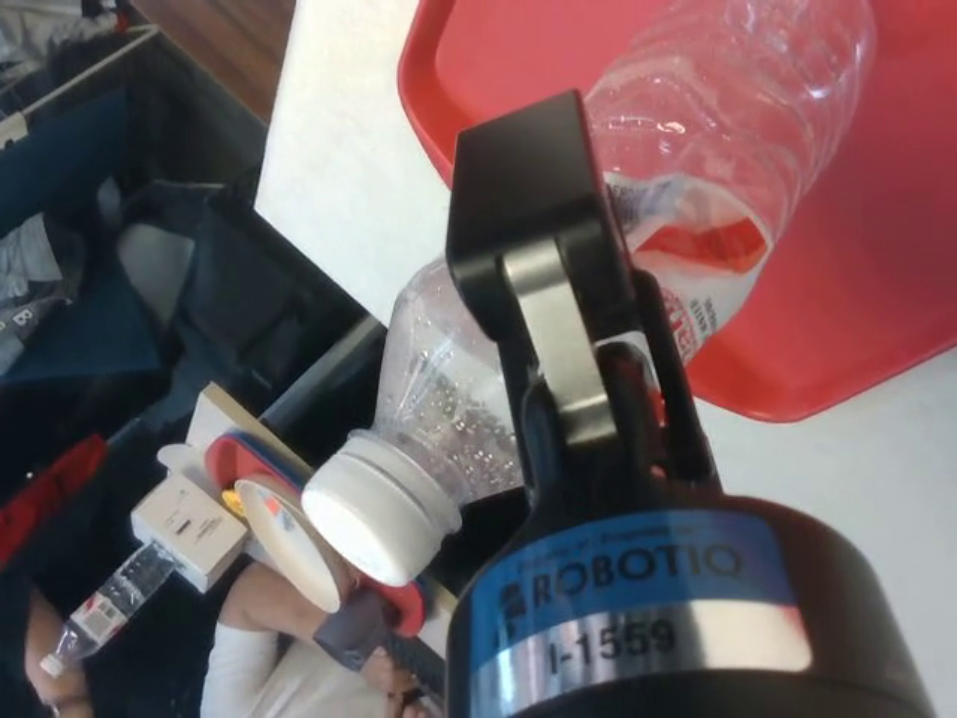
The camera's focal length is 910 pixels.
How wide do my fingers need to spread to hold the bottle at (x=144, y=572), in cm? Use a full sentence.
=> In reality, the bottle at (x=144, y=572) is 5.9 cm wide.
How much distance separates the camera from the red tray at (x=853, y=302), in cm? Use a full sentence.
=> In camera coordinates, the red tray at (x=853, y=302) has a depth of 38.5 cm.
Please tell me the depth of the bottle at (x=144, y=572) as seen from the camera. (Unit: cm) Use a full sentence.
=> From the lens, the bottle at (x=144, y=572) is about 130.0 cm away.
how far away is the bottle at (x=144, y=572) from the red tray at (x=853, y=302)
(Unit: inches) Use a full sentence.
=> The distance separating the red tray at (x=853, y=302) and the bottle at (x=144, y=572) is roughly 45.5 in.
